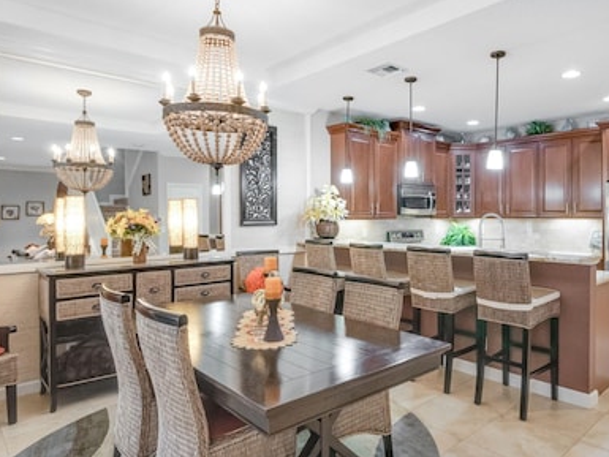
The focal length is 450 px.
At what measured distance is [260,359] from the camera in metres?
2.01

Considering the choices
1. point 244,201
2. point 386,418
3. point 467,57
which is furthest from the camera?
point 244,201

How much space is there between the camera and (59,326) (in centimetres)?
353

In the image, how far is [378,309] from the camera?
8.27ft

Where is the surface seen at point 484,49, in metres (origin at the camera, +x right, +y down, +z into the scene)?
(1.41, -1.39, 3.27)

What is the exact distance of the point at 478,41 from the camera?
3.12 m

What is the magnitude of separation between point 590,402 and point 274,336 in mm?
2392

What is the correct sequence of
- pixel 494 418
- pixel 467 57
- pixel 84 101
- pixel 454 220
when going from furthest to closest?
pixel 454 220
pixel 84 101
pixel 467 57
pixel 494 418

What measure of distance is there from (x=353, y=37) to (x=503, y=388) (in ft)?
9.95

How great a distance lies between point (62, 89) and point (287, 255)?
259 cm

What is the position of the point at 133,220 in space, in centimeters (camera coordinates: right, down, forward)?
(-135, -8, 393)

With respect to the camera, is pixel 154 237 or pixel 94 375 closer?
pixel 94 375

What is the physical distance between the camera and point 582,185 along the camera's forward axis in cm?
517

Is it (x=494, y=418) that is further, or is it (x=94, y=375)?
(x=94, y=375)

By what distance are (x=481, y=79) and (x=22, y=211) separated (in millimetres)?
4014

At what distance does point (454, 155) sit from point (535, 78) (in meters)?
2.61

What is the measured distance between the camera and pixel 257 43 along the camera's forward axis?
12.6 feet

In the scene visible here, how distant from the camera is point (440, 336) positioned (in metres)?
3.56

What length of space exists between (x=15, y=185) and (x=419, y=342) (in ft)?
10.7

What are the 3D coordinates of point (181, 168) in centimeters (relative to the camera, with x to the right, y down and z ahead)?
(-111, -57, 442)

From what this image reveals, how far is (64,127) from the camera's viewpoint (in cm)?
408

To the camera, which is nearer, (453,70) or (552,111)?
(453,70)

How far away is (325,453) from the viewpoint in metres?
2.04
